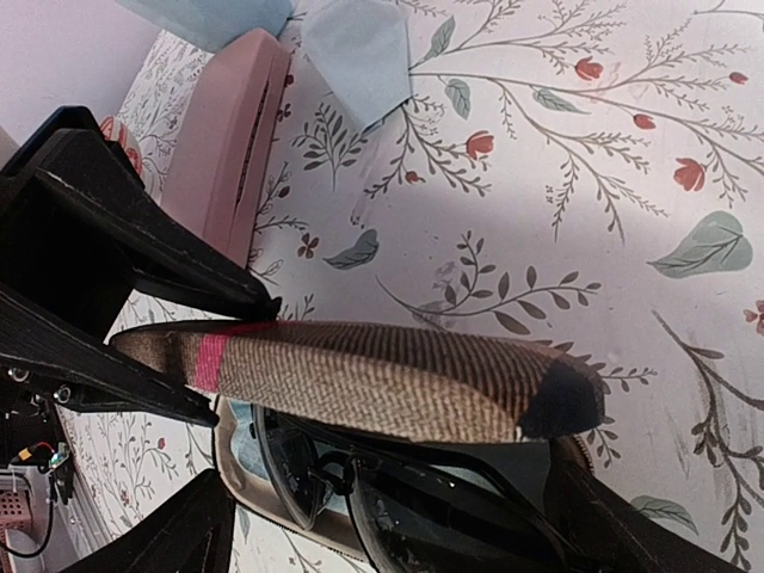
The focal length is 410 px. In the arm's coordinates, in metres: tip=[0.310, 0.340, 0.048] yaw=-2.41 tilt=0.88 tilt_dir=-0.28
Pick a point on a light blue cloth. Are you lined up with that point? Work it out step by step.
Light blue cloth: pixel (353, 38)
Going straight down, the gripper lands at: (429, 477)
Gap right in the picture ≈ -0.023 m
Gap up in the picture ≈ 0.179 m
Picture right, in the arm's axes = (cos(yaw), sin(yaw)) = (cos(-2.41), sin(-2.41)) = (-0.744, -0.668)
Picture up, in the arm's axes = (-sin(yaw), cos(yaw)) = (0.668, -0.744)
Move = gap right × picture right + gap up × picture up = -0.023 × (-0.744, -0.668) + 0.179 × (0.668, -0.744) = (0.137, -0.118) m
Target = tip + move = (0.310, 0.340) + (0.137, -0.118) = (0.447, 0.222) m
Length of the move = √(0.137² + (-0.118)²) = 0.181 m
Lined up (within 0.02 m)? 0.181 ≥ 0.02, so no
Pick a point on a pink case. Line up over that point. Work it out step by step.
Pink case: pixel (213, 185)
Going straight down, the gripper lands at: (429, 477)
Gap right in the picture ≈ -0.105 m
Gap up in the picture ≈ 0.125 m
Picture right, in the arm's axes = (cos(yaw), sin(yaw)) = (cos(-2.41), sin(-2.41)) = (-0.744, -0.668)
Picture up, in the arm's axes = (-sin(yaw), cos(yaw)) = (0.668, -0.744)
Move = gap right × picture right + gap up × picture up = -0.105 × (-0.744, -0.668) + 0.125 × (0.668, -0.744) = (0.162, -0.023) m
Target = tip + move = (0.310, 0.340) + (0.162, -0.023) = (0.472, 0.317) m
Length of the move = √(0.162² + (-0.023)²) = 0.164 m
Lined up already (within 0.02 m)? 0.164 ≥ 0.02, so no
